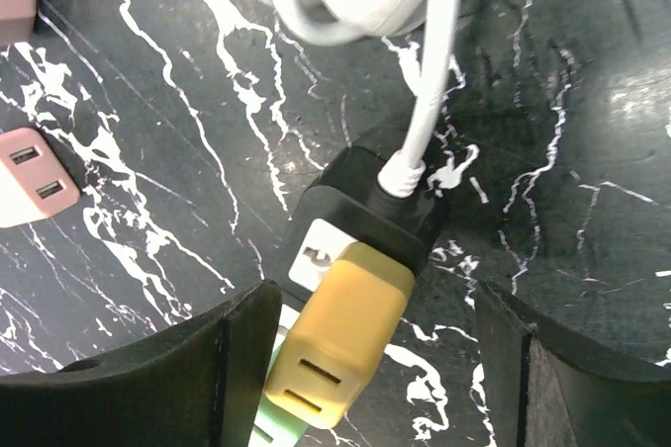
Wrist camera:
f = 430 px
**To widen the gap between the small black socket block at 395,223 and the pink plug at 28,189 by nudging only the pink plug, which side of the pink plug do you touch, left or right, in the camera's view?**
Right.

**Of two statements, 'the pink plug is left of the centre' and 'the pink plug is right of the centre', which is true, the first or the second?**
The first.

